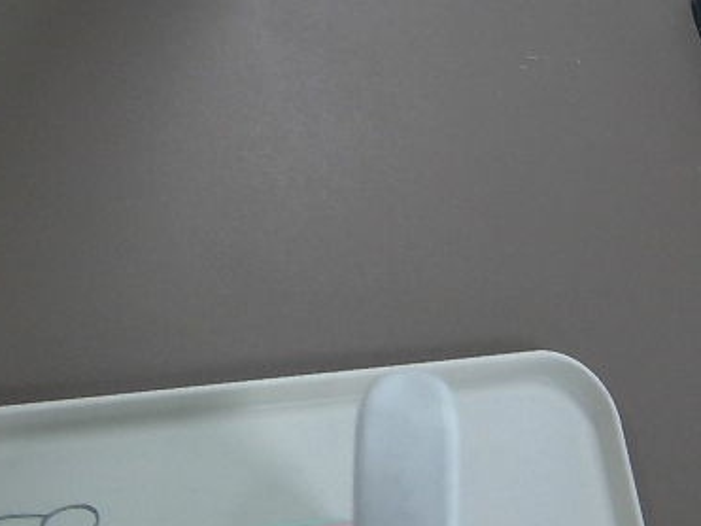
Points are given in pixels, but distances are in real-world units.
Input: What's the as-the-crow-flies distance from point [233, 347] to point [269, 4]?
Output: Estimated: 16.0 cm.
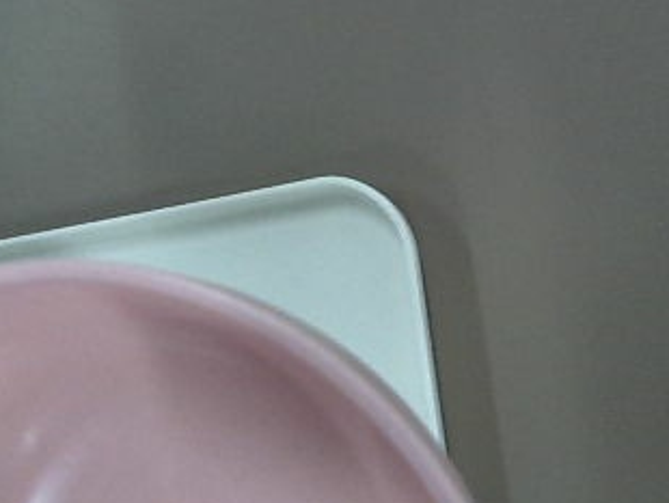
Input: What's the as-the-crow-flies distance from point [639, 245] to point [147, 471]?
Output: Estimated: 19.1 cm.
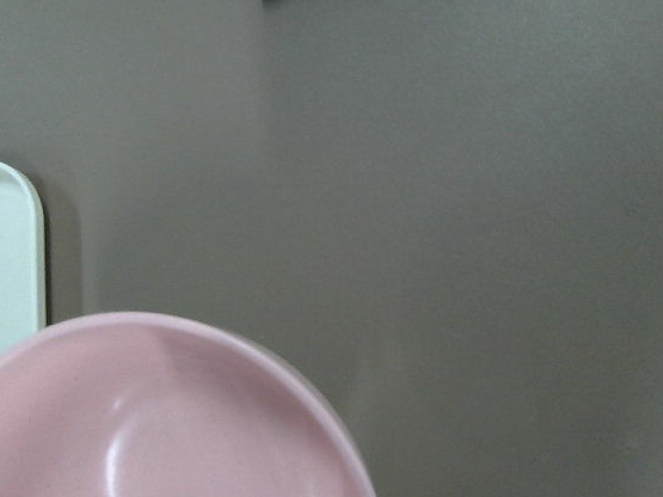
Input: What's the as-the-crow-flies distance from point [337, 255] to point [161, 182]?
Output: Estimated: 10.3 cm.
